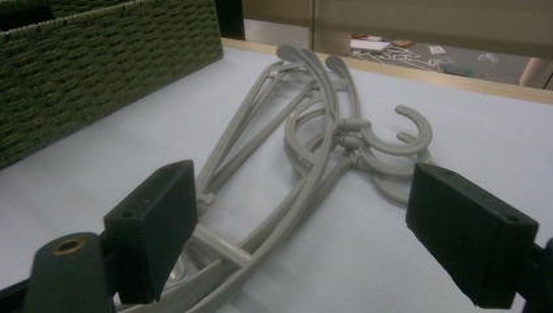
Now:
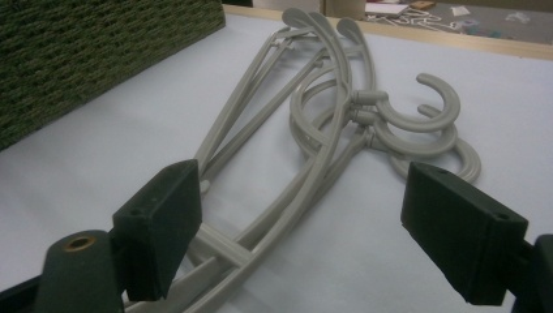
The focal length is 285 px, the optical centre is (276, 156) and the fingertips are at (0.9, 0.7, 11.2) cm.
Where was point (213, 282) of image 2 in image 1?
[217, 283]
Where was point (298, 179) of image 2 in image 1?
[292, 194]
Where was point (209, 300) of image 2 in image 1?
[211, 299]
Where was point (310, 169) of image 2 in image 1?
[303, 185]
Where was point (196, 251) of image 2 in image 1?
[201, 255]
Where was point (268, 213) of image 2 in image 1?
[265, 223]
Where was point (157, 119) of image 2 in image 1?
[159, 140]
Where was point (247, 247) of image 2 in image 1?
[248, 251]
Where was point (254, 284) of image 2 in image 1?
[253, 287]
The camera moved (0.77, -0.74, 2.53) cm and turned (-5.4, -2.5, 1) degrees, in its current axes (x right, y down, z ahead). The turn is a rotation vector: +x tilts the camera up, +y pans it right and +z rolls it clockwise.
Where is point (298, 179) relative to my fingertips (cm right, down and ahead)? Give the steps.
Match in image 1: (292, 194)
Lens distortion: small
Without the rotation = (292, 194) rotated by (5.4, 2.5, -1) degrees = (305, 167)
Parallax in y = 167 − 179 = -12 px
Pixels from centre = 167 − 156 = 11 px
Depth = (focal length × move down − pixels from centre × move ahead) / parallax = (285 × (-0.74) − 11 × 2.53) / (-12) = (-210.9 − 27.83) / (-12) = -238.73 / (-12) = 19.9 cm
Right of the camera = (x − centre x) × depth / focal length = (298 − 276) × 19.9 / 285 = 1.5 cm
Down from the camera = (y − centre y) × depth / focal length = (179 − 156) × 19.9 / 285 = 1.6 cm
Offset = (right, down, depth) − fingertips = (1.5, 1.6, 19.9) − (0.9, 0.7, 11.2) = (0.6, 0.9, 8.7) cm
Would closing now pinch that exact spot? no
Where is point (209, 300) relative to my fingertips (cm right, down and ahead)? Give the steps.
Match in image 1: (211, 299)
Lens distortion: small
Without the rotation = (211, 299) rotated by (5.4, 2.5, -1) degrees = (228, 267)
Parallax in y = 267 − 300 = -33 px
Pixels from centre = 267 − 156 = 111 px
Depth = (focal length × move down − pixels from centre × move ahead) / parallax = (285 × (-0.74) − 111 × 2.53) / (-33) = (-210.9 − 280.83) / (-33) = -491.73 / (-33) = 14.9 cm
Right of the camera = (x − centre x) × depth / focal length = (209 − 276) × 14.9 / 285 = -3.5 cm
Down from the camera = (y − centre y) × depth / focal length = (300 − 156) × 14.9 / 285 = 7.5 cm
Offset = (right, down, depth) − fingertips = (-3.5, 7.5, 14.9) − (0.9, 0.7, 11.2) = (-4.4, 6.8, 3.7) cm
Would closing now pinch that exact spot? no
